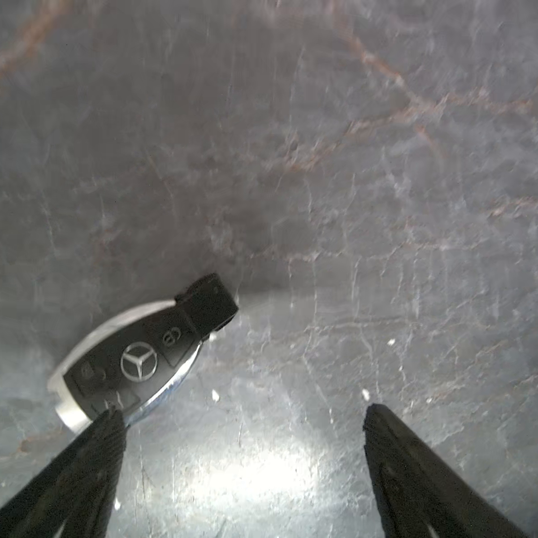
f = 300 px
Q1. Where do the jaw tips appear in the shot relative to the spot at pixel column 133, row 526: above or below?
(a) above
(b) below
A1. (a) above

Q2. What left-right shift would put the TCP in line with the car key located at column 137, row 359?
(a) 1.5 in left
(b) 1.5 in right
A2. (a) 1.5 in left

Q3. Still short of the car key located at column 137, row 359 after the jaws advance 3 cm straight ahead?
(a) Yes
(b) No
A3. (b) No

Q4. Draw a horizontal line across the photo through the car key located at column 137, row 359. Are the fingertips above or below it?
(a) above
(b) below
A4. (b) below

